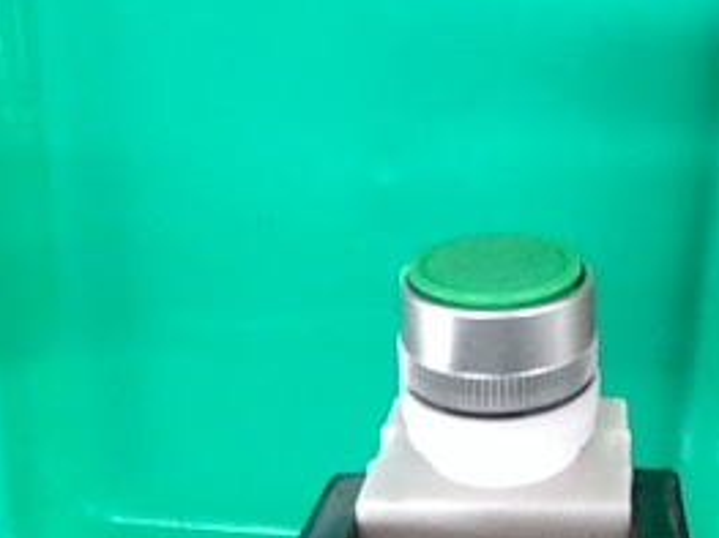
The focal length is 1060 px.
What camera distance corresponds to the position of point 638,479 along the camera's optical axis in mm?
155

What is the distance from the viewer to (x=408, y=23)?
1.053 feet

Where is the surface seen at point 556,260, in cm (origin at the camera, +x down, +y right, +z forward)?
(-0.1, 2.8, 15.1)

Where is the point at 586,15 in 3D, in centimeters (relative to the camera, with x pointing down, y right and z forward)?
(-7.7, 6.8, 30.9)

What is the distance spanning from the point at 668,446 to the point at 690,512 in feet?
0.078

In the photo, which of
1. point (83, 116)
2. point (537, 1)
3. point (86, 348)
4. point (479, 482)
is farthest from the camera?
point (86, 348)

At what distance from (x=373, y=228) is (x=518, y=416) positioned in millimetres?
210

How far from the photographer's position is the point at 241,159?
0.350 metres

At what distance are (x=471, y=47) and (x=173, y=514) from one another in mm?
206

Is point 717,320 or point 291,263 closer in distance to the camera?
point 717,320

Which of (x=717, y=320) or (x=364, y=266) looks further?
(x=364, y=266)

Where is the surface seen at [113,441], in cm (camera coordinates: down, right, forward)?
(6.0, -8.4, 40.3)

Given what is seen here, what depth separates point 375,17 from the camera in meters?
0.322

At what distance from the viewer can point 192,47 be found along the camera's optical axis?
33.7 centimetres

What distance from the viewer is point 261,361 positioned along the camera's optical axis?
37.9cm

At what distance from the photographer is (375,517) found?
14.9cm

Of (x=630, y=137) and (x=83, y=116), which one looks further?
(x=83, y=116)

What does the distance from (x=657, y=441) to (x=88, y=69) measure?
0.733 feet

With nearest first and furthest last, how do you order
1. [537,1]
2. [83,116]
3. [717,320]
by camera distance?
[537,1], [717,320], [83,116]

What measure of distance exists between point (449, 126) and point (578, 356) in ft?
0.639

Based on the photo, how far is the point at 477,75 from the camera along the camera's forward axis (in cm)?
32.3

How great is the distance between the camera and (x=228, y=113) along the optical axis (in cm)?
34.4

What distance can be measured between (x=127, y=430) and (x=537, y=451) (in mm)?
275
